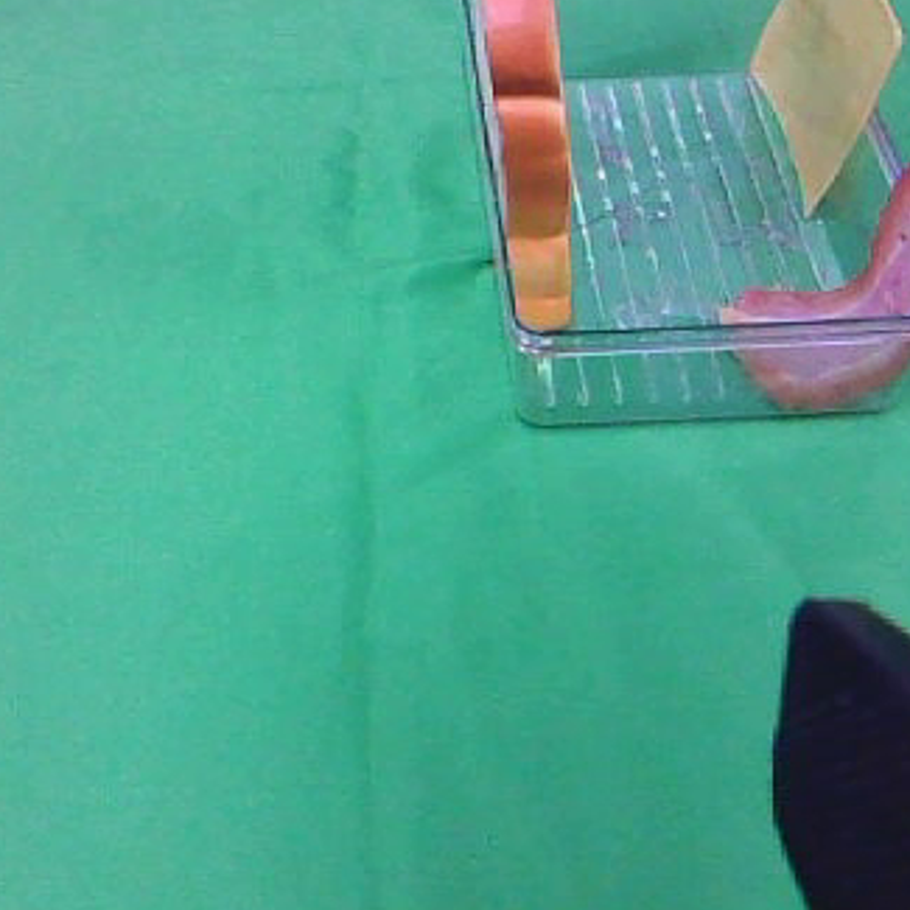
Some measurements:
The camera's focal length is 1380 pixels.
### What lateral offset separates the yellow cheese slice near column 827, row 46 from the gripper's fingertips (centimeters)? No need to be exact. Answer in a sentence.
Lining my fingers up with the yellow cheese slice near column 827, row 46 takes a sideways move of 17 cm right.

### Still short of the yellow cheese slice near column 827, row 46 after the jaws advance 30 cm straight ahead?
Yes

